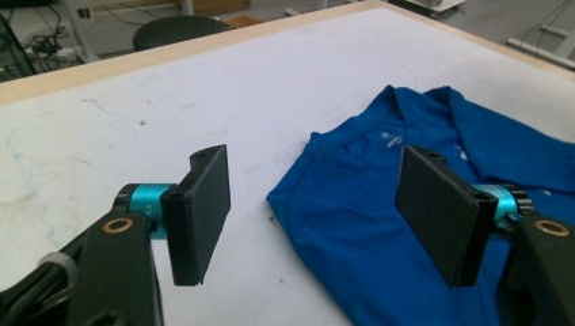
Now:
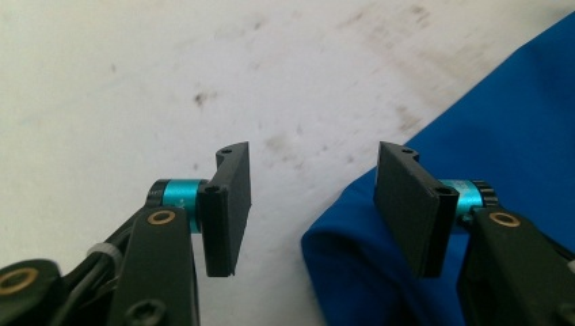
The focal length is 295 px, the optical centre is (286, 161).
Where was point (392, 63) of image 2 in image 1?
hidden
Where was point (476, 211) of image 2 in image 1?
on the gripper
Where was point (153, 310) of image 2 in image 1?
on the gripper
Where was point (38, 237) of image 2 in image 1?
out of view
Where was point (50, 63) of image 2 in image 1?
hidden
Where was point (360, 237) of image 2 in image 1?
moved
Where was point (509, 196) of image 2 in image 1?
hidden
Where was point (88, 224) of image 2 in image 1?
out of view
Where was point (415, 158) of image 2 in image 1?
on the gripper
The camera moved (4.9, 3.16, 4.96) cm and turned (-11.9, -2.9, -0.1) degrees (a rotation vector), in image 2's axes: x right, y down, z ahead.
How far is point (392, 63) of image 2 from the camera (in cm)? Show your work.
Same point in image 1: hidden, so can't triangulate
Depth ≈ 18.9 cm
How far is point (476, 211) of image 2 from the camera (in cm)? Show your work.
Same point in image 1: it moves with the camera, so can't triangulate
Depth ≈ 7.1 cm
